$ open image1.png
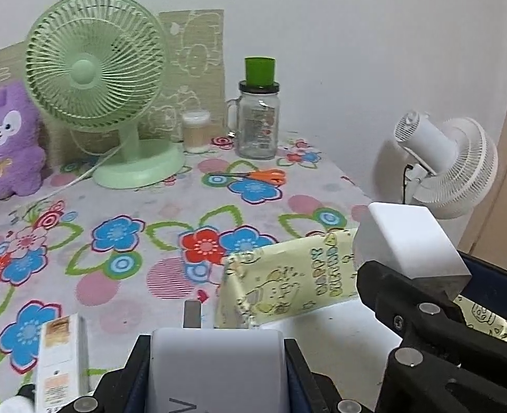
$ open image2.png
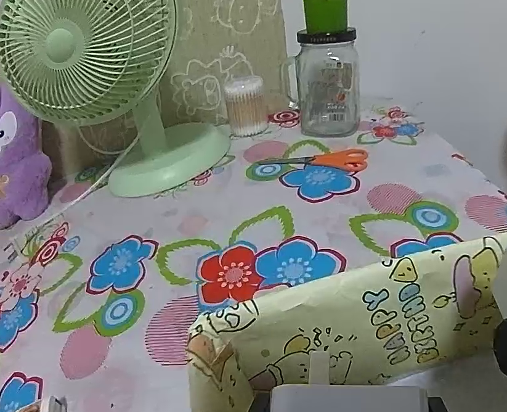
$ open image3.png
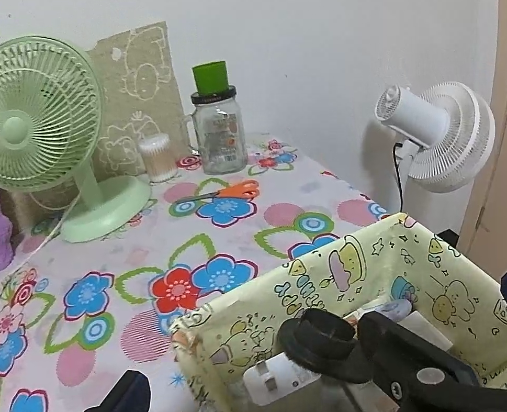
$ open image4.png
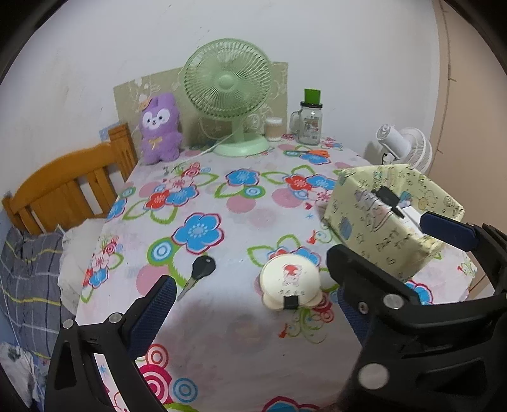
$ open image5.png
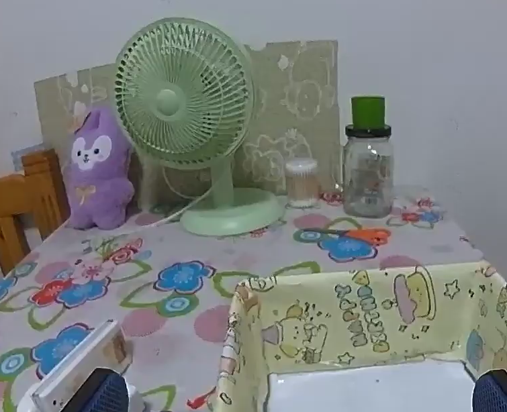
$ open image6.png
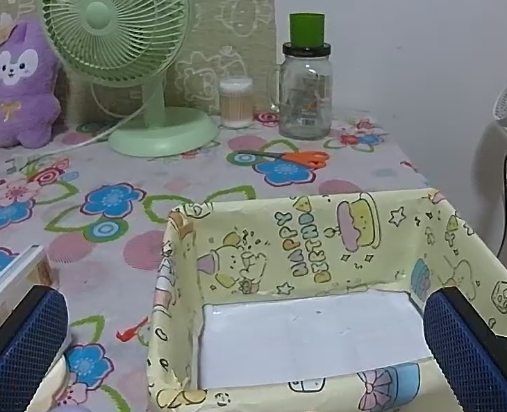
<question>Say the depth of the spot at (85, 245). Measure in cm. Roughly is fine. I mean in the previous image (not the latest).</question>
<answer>About 65 centimeters from the camera.</answer>
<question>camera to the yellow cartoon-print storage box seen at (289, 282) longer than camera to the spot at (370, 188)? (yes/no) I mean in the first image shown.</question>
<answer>No.</answer>
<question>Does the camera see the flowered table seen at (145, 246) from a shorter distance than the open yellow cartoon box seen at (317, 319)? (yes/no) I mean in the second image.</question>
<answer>No.</answer>
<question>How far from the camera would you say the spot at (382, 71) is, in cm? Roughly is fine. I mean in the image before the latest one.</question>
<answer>It's roughly 69 centimeters from the lens.</answer>
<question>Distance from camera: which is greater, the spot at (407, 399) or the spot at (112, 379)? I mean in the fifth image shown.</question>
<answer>The spot at (407, 399) is the farther one.</answer>
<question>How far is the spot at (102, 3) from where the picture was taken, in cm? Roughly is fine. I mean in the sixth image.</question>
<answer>Close to 45 centimeters.</answer>
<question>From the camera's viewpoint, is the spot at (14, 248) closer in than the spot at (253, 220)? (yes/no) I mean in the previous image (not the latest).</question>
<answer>No.</answer>
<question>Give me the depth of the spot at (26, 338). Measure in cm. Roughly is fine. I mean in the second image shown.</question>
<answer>30 centimeters or so.</answer>
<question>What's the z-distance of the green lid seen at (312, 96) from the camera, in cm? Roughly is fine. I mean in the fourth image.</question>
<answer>Looks like 48 centimeters.</answer>
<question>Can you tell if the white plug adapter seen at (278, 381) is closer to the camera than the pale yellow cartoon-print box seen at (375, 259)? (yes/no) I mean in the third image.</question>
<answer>Yes.</answer>
